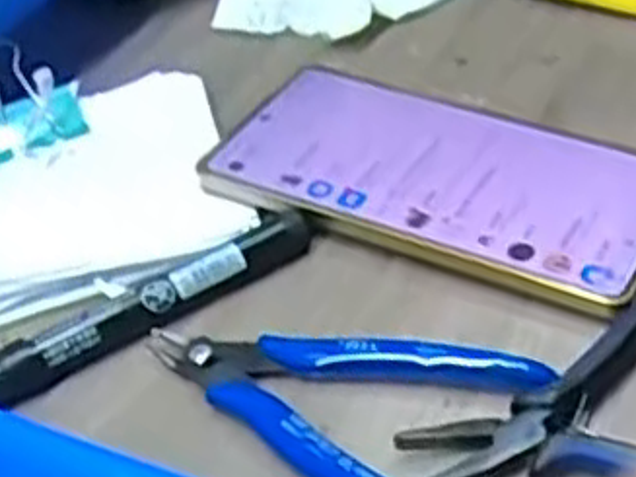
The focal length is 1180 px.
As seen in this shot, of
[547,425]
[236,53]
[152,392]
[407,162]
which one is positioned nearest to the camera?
[547,425]

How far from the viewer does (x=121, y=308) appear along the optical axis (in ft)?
1.239

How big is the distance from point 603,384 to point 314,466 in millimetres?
88

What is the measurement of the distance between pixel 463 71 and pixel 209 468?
0.206 m

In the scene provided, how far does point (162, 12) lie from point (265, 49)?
2.19 inches

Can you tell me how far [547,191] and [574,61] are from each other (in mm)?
95

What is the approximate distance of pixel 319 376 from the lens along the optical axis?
0.358m

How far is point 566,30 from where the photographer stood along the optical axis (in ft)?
1.594

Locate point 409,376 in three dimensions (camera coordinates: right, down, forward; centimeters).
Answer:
(2.7, 4.1, 35.0)

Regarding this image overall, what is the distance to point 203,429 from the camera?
1.173 ft

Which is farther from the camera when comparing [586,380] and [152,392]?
[152,392]

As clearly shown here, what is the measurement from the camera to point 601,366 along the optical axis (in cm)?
33.7

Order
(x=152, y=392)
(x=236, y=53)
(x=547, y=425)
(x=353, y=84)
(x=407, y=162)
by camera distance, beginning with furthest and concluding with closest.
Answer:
(x=236, y=53) > (x=353, y=84) > (x=407, y=162) > (x=152, y=392) > (x=547, y=425)

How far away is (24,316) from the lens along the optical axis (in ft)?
1.298

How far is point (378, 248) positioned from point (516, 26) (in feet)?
0.513

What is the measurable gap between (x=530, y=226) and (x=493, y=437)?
3.63 inches

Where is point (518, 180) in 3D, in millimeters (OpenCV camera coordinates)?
(69, -20, 401)

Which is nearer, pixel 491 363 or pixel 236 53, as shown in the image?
pixel 491 363

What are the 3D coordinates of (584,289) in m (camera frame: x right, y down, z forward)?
(0.083, 0.015, 0.360)

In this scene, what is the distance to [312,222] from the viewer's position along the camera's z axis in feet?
1.321

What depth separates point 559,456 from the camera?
0.315 metres

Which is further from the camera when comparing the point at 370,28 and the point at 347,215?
the point at 370,28

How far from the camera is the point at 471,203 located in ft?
1.295
